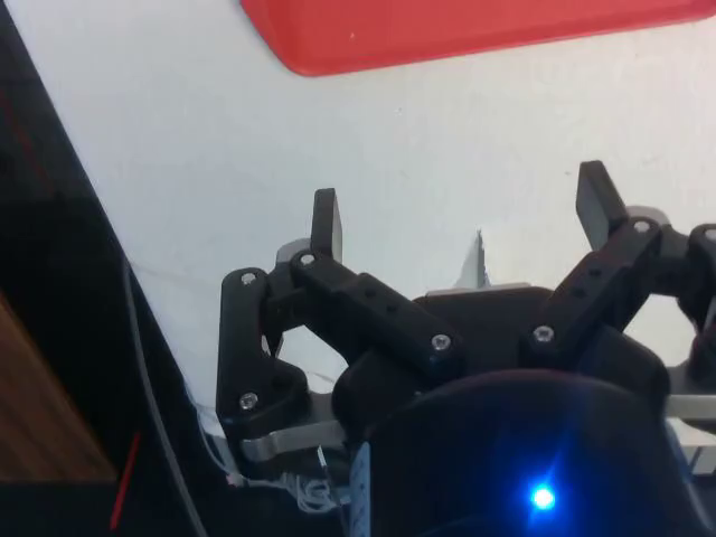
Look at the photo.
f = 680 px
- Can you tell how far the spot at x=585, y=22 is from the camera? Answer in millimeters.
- 535mm
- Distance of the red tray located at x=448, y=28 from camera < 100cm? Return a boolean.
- true
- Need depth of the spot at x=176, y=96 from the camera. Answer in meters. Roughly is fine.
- 0.59m
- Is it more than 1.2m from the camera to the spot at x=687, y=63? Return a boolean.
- false
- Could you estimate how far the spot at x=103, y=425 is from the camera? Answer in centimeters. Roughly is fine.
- 188cm
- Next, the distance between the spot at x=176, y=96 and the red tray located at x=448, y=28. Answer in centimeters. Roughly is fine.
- 24cm
